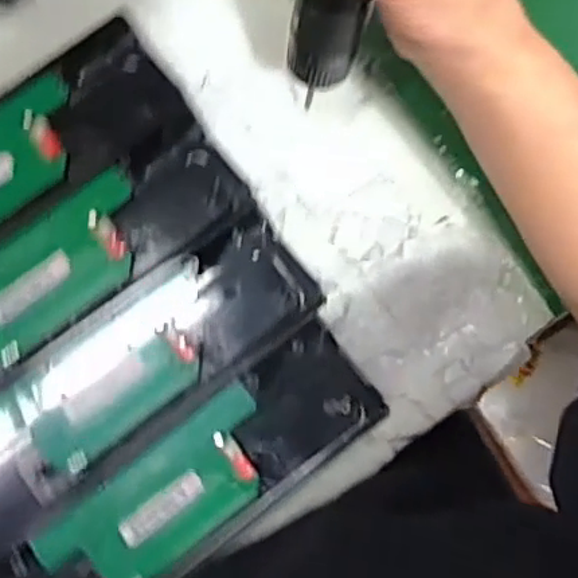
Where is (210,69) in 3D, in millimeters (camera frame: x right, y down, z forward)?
(-47, -131, 441)

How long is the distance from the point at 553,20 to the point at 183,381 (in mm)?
383

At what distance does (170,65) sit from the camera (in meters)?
0.44

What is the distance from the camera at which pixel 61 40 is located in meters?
0.43

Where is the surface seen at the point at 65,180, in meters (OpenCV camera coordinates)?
(-0.128, -0.062, 0.422)

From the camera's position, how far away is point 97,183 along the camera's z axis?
0.42m

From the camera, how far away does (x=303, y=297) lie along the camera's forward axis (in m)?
0.42

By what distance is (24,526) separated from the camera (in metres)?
0.40

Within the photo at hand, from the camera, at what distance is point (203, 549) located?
1.331ft

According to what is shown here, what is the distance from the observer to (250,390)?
0.41 m

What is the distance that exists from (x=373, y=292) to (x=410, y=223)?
0.151 ft

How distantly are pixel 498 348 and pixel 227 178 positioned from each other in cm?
18.1

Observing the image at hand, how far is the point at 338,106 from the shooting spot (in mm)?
447

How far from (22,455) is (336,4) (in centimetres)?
28.1

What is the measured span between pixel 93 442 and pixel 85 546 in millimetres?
53

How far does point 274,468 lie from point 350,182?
16.8cm

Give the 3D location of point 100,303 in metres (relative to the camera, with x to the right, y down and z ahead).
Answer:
(-0.106, 0.008, 0.417)

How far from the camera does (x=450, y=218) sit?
439 millimetres
